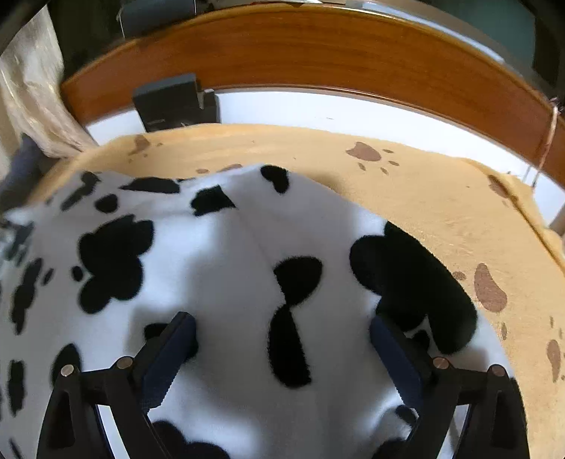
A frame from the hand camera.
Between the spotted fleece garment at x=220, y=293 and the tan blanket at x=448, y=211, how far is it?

20.4cm.

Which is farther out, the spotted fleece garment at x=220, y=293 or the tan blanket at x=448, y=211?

The tan blanket.

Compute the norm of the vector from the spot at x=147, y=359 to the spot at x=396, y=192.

21.4cm.

